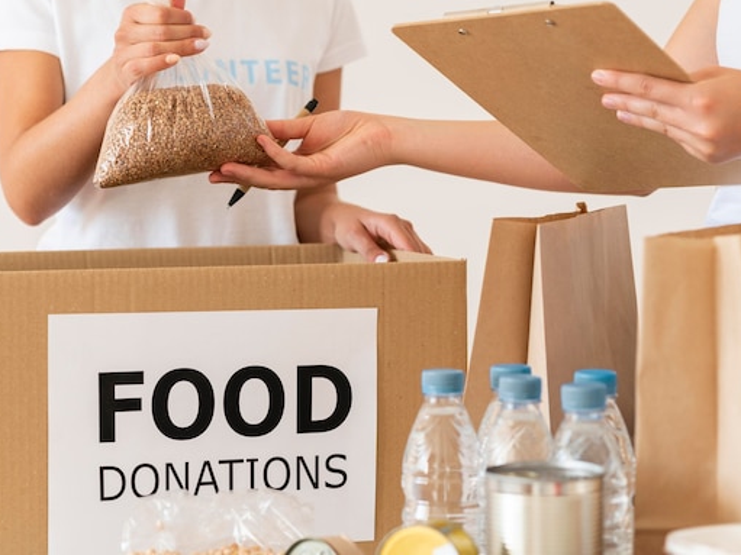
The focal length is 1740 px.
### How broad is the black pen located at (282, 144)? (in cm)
0.9 cm

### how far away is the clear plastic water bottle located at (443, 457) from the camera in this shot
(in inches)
54.3 in

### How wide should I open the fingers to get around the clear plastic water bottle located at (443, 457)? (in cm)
5.8 cm

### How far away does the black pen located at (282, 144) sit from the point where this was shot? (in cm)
178.7 cm

